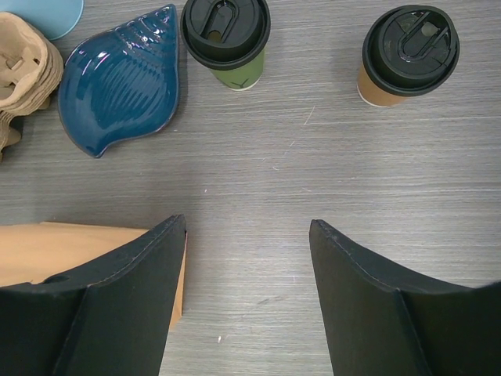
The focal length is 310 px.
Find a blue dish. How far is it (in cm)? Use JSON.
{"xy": [119, 89], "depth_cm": 40.5}
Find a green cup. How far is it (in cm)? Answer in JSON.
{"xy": [225, 33], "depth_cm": 28.6}
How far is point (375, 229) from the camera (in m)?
0.382
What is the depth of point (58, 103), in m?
0.396
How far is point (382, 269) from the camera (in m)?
0.082
